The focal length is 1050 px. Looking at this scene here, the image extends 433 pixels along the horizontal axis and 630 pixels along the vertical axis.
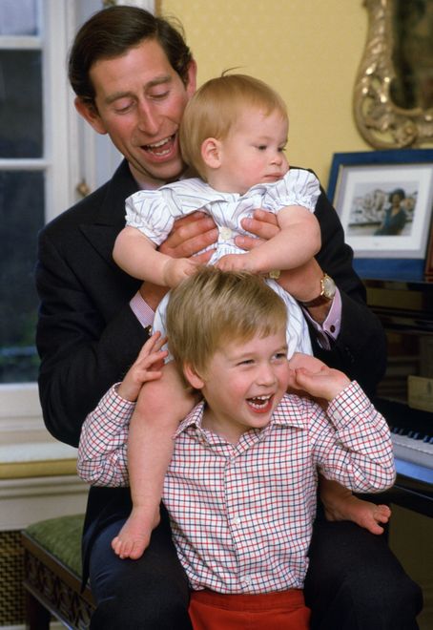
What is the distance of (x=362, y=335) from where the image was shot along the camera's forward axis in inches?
85.6

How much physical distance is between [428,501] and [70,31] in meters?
2.04

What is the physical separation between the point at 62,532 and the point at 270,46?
1638 mm

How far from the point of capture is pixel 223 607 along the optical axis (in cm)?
192

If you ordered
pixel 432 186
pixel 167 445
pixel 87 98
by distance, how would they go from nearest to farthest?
pixel 167 445
pixel 87 98
pixel 432 186

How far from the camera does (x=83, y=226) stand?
238 centimetres

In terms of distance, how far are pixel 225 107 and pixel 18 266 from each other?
5.79ft

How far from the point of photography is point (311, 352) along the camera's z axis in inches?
82.0

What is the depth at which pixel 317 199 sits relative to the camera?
2.15 metres

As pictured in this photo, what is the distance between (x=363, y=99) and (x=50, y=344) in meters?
1.58

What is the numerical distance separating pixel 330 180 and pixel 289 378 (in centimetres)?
154

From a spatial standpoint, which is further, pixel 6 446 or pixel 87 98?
pixel 6 446

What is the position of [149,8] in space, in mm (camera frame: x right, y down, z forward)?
(-202, -921, 3166)

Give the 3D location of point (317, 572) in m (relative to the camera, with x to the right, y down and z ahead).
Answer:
(0.19, 0.47, 1.94)

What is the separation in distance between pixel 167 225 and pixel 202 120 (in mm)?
215

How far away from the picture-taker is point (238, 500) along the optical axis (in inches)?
75.7

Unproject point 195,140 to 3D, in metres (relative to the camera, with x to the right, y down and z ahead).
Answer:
(-0.04, -0.34, 2.07)

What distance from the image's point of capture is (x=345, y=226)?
10.7ft

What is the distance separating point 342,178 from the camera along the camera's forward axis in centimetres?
333

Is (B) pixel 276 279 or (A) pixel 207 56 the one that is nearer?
(B) pixel 276 279

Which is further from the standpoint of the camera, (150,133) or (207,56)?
(207,56)

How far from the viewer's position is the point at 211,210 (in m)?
2.04

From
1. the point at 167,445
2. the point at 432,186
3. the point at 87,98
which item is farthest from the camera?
the point at 432,186
